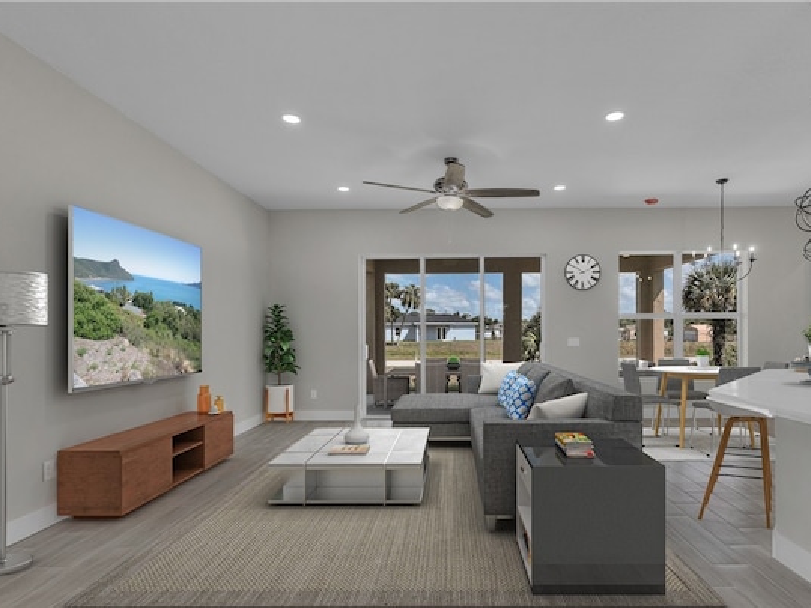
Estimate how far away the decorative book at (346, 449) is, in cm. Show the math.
Opposite edges: (328, 450), (369, 449)
Physical span ≈ 28.6 cm
Apparent span = √((369 − 328)² + (450 − 449)²) = 41 px
Focal length ≈ 500 px
Depth = focal length × physical span / apparent span = 500 × 28.6 / 41 = 348.8 cm
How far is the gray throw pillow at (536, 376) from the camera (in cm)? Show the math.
Opposite edges: (524, 362), (543, 379)
Physical span ≈ 24.2 cm
Apparent span = √((543 − 524)² + (379 − 362)²) = 25 px
Depth = focal length × physical span / apparent span = 500 × 24.2 / 25 = 484.0 cm
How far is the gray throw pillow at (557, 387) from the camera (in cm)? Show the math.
Opposite edges: (534, 399), (575, 389)
Physical span ≈ 31.6 cm
Apparent span = √((575 − 534)² + (399 − 389)²) = 42 px
Depth = focal length × physical span / apparent span = 500 × 31.6 / 42 = 376.2 cm
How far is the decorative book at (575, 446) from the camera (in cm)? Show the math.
Opposite edges: (555, 444), (593, 445)
Physical span ≈ 18.1 cm
Apparent span = √((593 − 555)² + (445 − 444)²) = 38 px
Depth = focal length × physical span / apparent span = 500 × 18.1 / 38 = 238.2 cm
